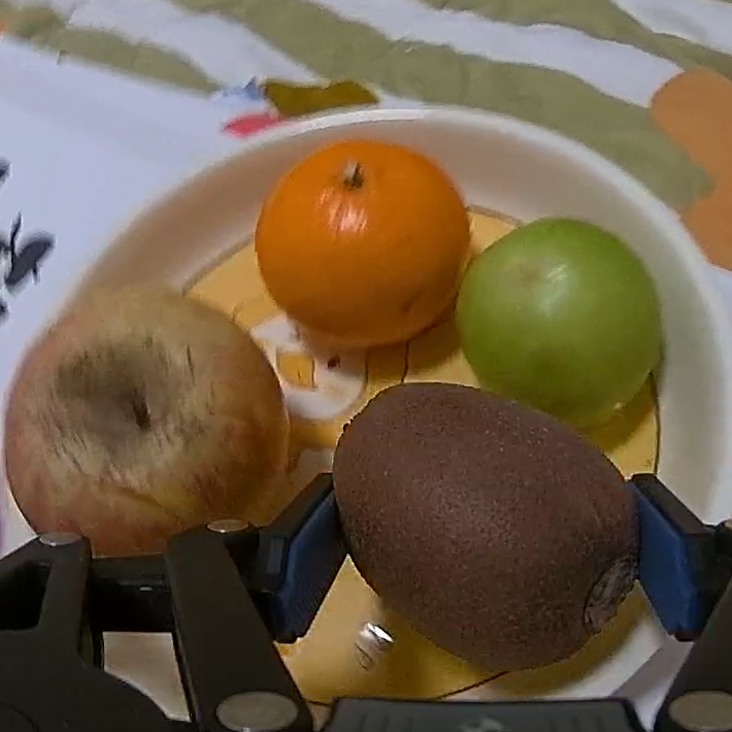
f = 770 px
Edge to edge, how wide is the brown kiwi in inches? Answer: 2.2 in or so.
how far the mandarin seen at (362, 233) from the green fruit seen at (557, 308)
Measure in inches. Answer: Estimated: 2.2 in.
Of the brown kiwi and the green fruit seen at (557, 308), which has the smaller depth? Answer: Closer: the brown kiwi
